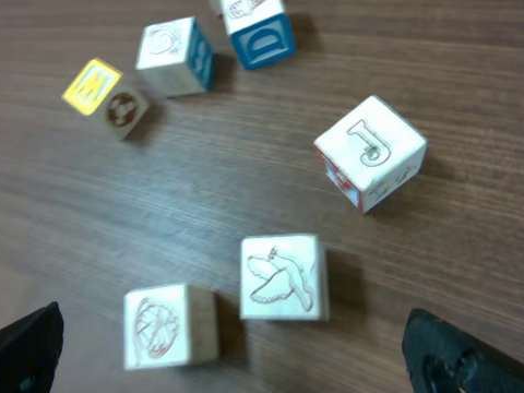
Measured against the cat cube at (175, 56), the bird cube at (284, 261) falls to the right in the image.
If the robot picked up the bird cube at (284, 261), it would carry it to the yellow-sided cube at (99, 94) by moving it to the left in the frame.
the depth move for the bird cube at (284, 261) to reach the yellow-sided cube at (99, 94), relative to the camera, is farther
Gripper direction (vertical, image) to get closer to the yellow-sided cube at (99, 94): up.
